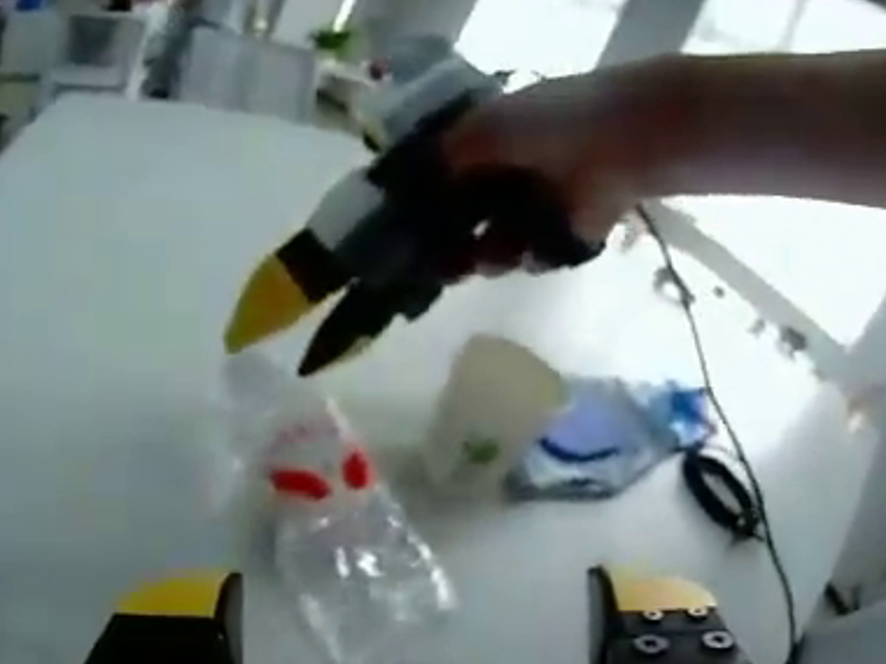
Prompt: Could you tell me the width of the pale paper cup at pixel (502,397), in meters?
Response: 0.056 meters

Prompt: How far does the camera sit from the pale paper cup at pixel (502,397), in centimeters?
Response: 24.6 centimeters

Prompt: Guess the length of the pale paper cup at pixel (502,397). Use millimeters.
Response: 97 millimeters

